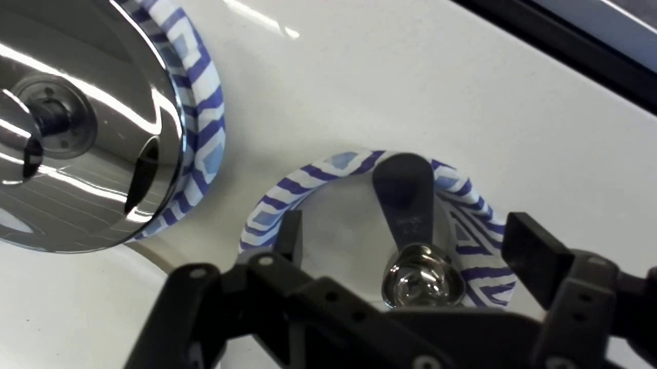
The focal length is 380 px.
- the spoon at 415,231 camera depth: 193 millimeters
- depth to the bowl at 343,160: 173 millimeters
- farther from lens, point 551,330 or point 262,29: Point 262,29
- point 281,173 distance to camera: 217 millimeters
- point 622,191 observed depth: 212 millimeters
- Euclidean distance the spoon at 415,231 to point 551,330: 116 millimeters
- camera range to point 516,196: 216 millimeters
- the bowl at 343,160 ↔ point 516,196 distance: 111 millimeters
